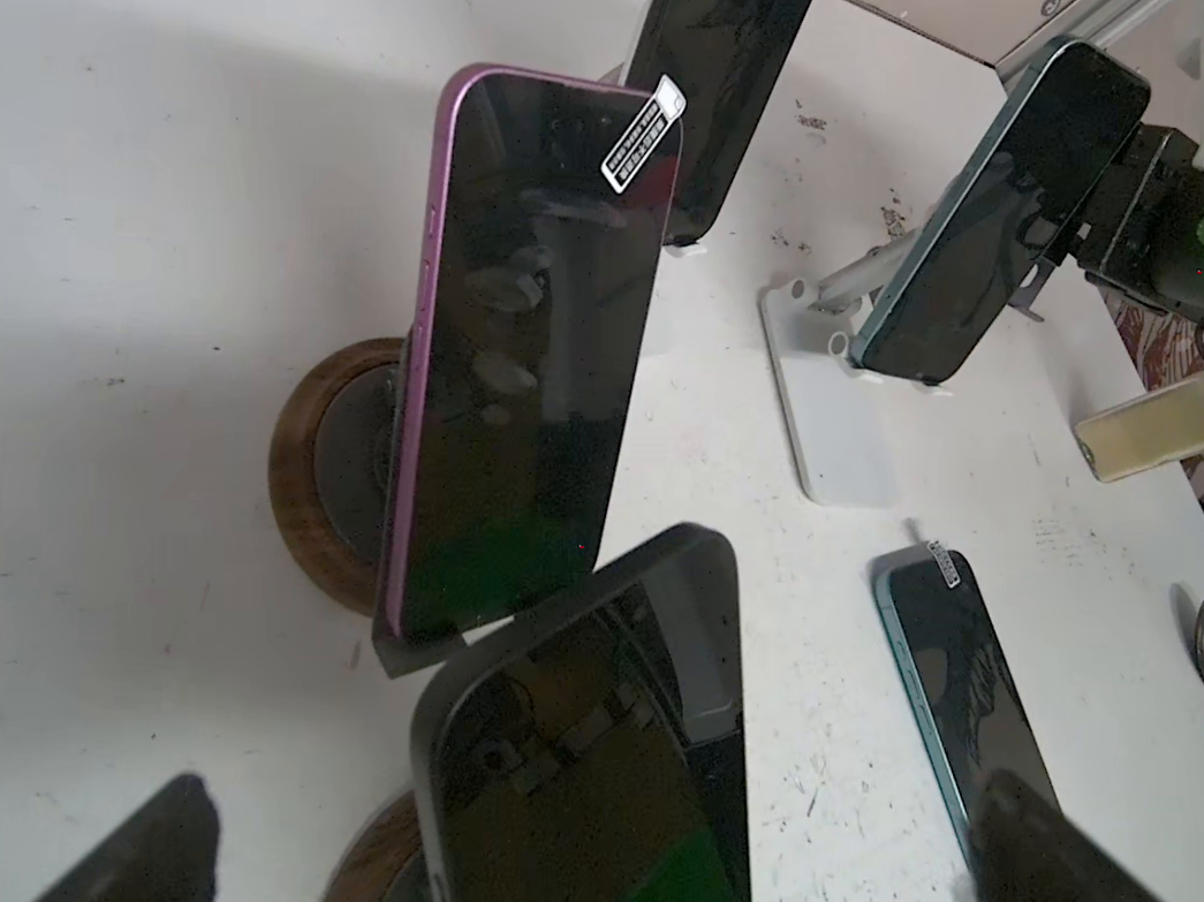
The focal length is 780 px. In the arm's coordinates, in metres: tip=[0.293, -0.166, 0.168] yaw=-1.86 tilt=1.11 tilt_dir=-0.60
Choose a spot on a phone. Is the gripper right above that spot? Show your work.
Phone: at (602, 825)
Where the gripper would land: (476, 818)
Error right in the picture: about 0.029 m
Error up in the picture: about 0.000 m
Picture right, in the arm's axes = (cos(yaw), sin(yaw)) = (cos(-1.86), sin(-1.86)) = (-0.285, -0.958)
Picture up, in the arm's axes = (-sin(yaw), cos(yaw)) = (0.958, -0.285)
Move = error right * picture right + error up * picture up = 0.029 * (-0.285, -0.958) + 0.000 * (0.958, -0.285) = (-0.008, -0.028) m
Target = tip + move = (0.293, -0.166) + (-0.008, -0.028) = (0.285, -0.194) m
Length of the move = sqrt((-0.008)^2 + (-0.028)^2) = 0.029 m
Lined up (within 0.02 m)? 0.029 >= 0.02, so no
